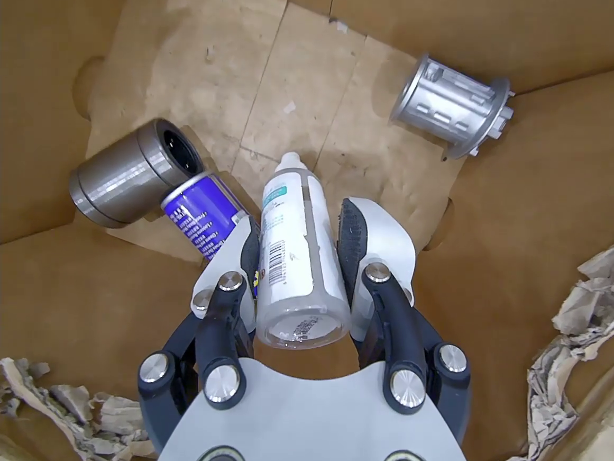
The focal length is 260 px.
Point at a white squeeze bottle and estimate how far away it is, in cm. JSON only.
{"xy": [296, 279], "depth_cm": 9.4}
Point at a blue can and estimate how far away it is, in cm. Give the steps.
Position in the image: (204, 207)
Endpoints: (183, 232), (230, 190)
Size in pixels = √((230 - 183)² + (232 - 190)²) = 63 px
Real size ≈ 4.0 cm
Depth = focal length × real size / size in pixels = 260 × 4.0 / 63 = 16.5 cm
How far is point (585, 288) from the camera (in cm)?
8.6
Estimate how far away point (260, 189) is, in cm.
20.6
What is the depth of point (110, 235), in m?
0.210
